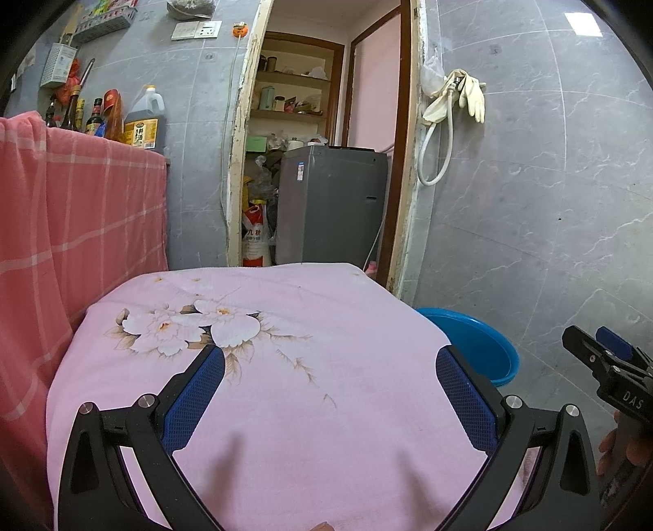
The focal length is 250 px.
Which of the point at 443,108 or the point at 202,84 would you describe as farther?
the point at 443,108

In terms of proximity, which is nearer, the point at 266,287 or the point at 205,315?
the point at 205,315

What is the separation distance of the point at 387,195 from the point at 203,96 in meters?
1.11

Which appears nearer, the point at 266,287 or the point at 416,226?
the point at 266,287

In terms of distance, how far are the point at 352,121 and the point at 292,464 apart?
2100 mm

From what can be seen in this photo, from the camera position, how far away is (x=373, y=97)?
4.650 feet

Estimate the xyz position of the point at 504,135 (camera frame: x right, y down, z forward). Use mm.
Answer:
(635, -503, 629)

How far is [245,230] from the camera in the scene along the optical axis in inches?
65.53

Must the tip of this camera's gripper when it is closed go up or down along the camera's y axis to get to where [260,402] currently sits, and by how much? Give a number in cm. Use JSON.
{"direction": "down", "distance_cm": 6.0}

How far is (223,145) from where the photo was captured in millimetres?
676

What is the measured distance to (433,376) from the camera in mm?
211

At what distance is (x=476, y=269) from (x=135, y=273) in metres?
1.07

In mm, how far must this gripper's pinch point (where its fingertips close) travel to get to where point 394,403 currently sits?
100

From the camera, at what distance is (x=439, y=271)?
3.408 feet

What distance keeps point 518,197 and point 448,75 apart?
61.2 cm

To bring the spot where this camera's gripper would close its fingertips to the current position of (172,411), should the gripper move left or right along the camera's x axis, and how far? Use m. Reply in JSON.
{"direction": "left", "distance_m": 0.051}

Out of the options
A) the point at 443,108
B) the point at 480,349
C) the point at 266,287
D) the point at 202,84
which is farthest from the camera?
the point at 443,108

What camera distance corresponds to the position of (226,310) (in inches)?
10.45

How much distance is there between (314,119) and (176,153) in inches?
65.13

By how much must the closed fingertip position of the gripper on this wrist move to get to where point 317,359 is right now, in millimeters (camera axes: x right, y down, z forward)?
(-9, 40, 85)

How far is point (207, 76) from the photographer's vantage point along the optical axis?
21.60 inches

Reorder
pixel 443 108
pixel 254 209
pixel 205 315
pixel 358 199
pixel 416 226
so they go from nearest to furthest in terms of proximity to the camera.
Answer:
1. pixel 205 315
2. pixel 443 108
3. pixel 416 226
4. pixel 358 199
5. pixel 254 209

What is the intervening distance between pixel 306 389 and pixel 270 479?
8.3 cm

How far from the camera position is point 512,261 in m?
0.69

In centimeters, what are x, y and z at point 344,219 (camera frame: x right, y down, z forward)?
(8.7, -30.2, 134.0)

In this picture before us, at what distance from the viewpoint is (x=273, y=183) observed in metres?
1.61

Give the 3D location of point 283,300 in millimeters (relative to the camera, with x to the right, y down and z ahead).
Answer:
(-58, 32, 321)
